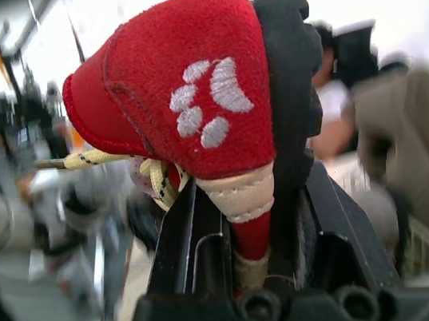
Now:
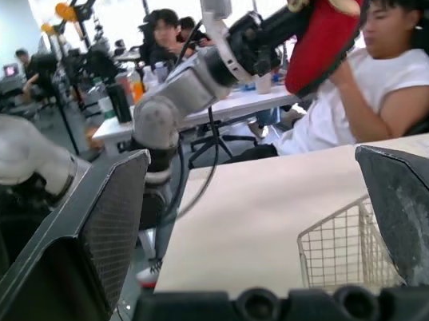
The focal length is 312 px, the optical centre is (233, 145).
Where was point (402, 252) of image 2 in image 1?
on the gripper
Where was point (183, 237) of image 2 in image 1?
[139, 276]
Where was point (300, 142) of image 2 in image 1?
hidden
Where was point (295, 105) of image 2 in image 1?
hidden
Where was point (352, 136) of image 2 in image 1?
hidden
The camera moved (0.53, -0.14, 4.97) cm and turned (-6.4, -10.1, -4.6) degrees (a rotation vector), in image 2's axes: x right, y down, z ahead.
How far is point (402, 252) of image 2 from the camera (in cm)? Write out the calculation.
In image 1: it moves with the camera, so can't triangulate
Estimated depth ≈ 7.6 cm
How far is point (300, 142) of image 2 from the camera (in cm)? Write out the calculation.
In image 1: hidden, so can't triangulate
Estimated depth ≈ 110.8 cm
